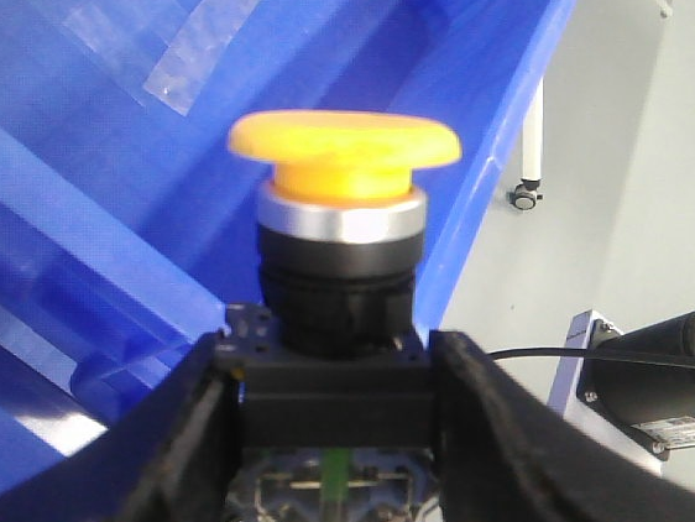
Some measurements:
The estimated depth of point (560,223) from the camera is 1755 millimeters.
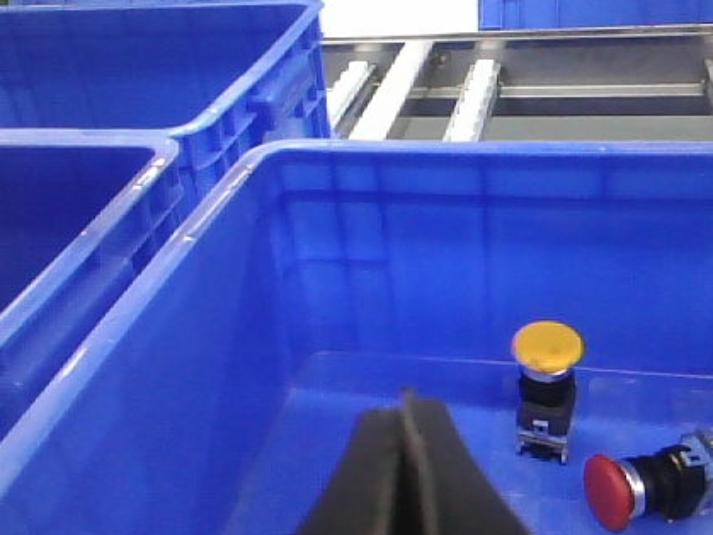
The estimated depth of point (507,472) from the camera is 494 millimeters.
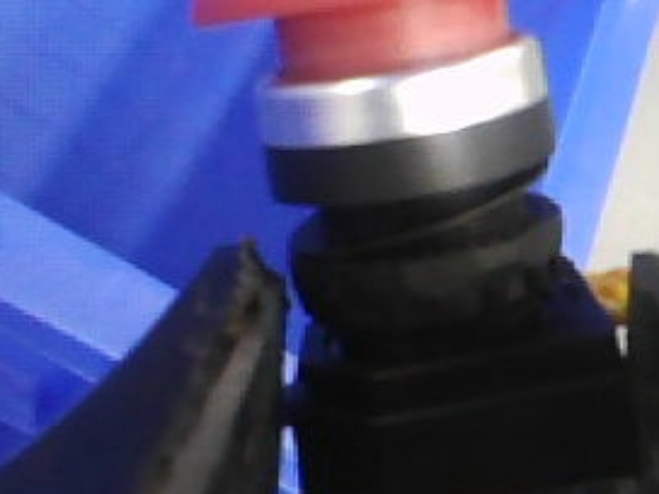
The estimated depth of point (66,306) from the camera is 195 millimeters.
